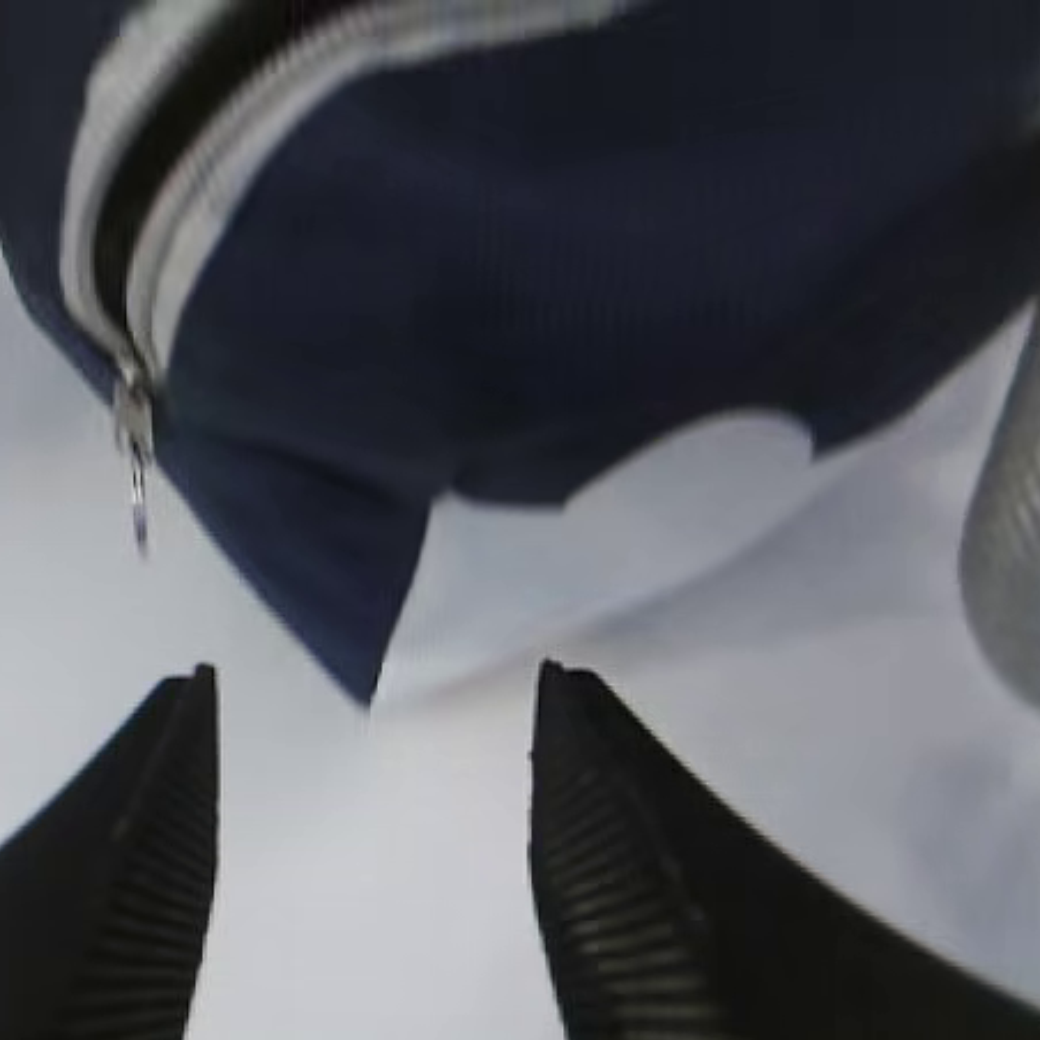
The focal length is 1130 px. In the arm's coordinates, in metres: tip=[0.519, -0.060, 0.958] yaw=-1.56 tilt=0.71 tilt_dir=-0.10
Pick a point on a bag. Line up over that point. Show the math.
Bag: pixel (493, 309)
Spot straight below the gripper: (300, 795)
Gap right in the picture ≈ 0.014 m
Gap up in the picture ≈ 0.047 m
Picture right, in the arm's axes = (cos(yaw), sin(yaw)) = (cos(-1.56), sin(-1.56)) = (0.011, -1.000)
Picture up, in the arm's axes = (-sin(yaw), cos(yaw)) = (1.000, 0.011)
Move = gap right × picture right + gap up × picture up = 0.014 × (0.011, -1.000) + 0.047 × (1.000, 0.011) = (0.047, -0.013) m
Goal = tip + move = (0.519, -0.060) + (0.047, -0.013) = (0.566, -0.073) m
Length of the move = √(0.047² + (-0.013)²) = 0.049 m
Lined up already (within 0.02 m)? 0.049 ≥ 0.02, so no
